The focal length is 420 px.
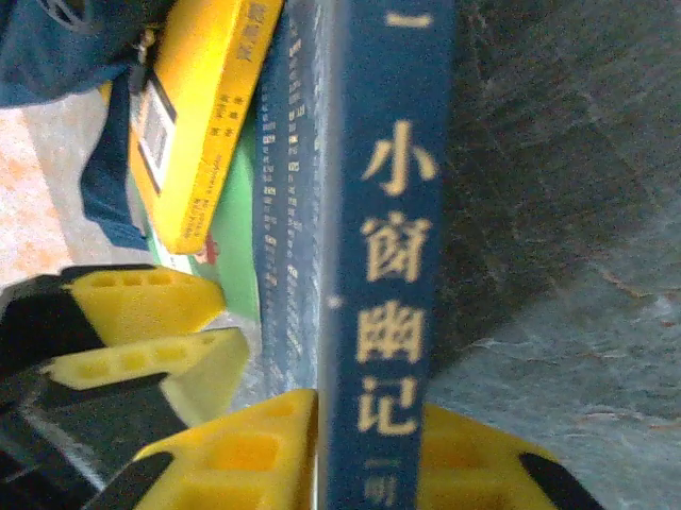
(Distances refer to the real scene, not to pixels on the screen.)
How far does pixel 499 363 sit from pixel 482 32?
84 mm

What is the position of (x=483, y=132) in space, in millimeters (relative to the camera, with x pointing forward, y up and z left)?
(99, 29, -33)

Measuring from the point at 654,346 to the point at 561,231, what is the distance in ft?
0.098

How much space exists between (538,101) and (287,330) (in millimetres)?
99

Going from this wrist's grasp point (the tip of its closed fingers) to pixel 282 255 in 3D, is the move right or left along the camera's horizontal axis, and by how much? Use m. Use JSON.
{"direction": "left", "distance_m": 0.021}

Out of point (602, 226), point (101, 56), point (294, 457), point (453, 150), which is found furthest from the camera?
point (101, 56)

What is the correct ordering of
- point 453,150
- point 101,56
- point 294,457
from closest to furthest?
point 294,457
point 453,150
point 101,56

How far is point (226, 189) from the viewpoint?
0.522 feet

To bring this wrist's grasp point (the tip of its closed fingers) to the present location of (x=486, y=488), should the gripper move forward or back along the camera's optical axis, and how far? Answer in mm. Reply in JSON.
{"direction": "back", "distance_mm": 35}

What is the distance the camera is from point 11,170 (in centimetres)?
62.2

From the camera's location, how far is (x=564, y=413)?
0.103 metres

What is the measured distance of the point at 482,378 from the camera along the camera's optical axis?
0.119 metres

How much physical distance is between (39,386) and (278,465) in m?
0.103

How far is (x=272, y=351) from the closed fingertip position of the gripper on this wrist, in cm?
7.5

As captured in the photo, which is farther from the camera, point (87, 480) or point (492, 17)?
point (87, 480)

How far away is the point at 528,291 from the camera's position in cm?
10.2

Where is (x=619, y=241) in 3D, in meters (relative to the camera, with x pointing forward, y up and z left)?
(0.085, 0.002, -0.056)

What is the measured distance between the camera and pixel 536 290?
0.100m

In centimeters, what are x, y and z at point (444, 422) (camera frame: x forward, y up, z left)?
(7.4, -3.0, -1.8)

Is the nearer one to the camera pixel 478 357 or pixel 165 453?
pixel 165 453

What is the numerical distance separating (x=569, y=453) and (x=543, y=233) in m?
0.058

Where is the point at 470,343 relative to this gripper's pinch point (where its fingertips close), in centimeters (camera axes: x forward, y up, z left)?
(2.6, 0.9, -3.6)

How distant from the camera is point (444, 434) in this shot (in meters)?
0.071

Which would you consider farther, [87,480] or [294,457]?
[87,480]

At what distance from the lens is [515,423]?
0.115 meters

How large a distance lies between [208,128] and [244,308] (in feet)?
0.281

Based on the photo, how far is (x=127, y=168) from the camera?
19.9cm
